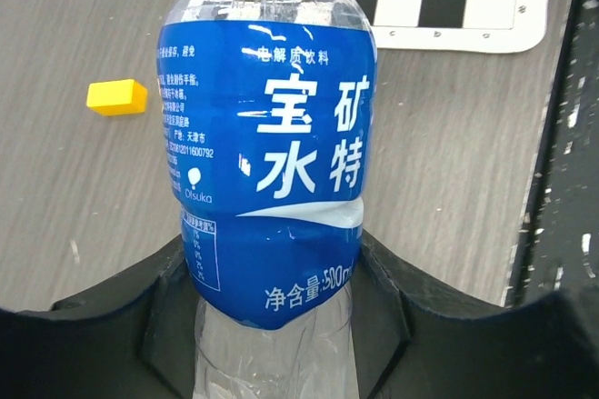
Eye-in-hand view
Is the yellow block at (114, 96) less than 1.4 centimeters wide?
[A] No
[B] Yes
A
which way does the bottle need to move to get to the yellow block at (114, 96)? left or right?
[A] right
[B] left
B
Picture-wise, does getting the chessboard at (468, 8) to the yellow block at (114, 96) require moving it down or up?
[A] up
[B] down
B
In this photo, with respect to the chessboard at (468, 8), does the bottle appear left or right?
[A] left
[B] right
A
